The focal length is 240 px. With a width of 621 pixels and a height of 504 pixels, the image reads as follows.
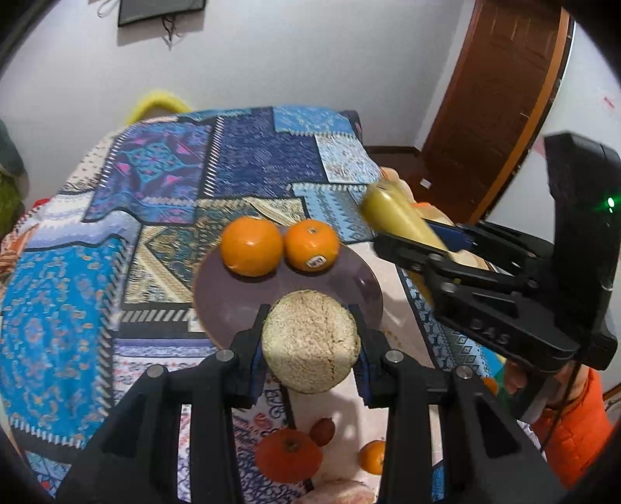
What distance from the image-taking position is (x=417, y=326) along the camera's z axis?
0.833 ft

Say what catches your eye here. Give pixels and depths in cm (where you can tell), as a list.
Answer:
- red-orange persimmon-like fruit [288,454]
- purple plate [233,310]: 21.8 cm
- patterned tablecloth [78,291]

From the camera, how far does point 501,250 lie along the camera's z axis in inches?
4.98

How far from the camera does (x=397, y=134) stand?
179.7 cm

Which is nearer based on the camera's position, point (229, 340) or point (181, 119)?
point (229, 340)

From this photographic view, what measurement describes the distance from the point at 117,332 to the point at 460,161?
7.260ft

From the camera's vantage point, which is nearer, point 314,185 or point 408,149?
point 314,185

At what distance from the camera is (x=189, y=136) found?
0.39 meters

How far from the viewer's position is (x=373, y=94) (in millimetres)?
1364

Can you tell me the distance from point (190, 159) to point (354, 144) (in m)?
0.34

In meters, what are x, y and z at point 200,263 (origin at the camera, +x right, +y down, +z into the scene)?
(-0.117, 0.015, 0.233)

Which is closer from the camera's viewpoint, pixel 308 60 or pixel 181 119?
pixel 181 119

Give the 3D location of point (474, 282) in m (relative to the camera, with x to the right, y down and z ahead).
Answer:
(0.079, 0.016, 0.096)

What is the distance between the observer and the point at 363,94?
4.367ft

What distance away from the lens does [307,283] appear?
0.27 meters

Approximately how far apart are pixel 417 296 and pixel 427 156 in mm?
2102

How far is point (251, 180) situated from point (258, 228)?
0.17 metres

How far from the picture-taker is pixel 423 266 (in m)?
0.12
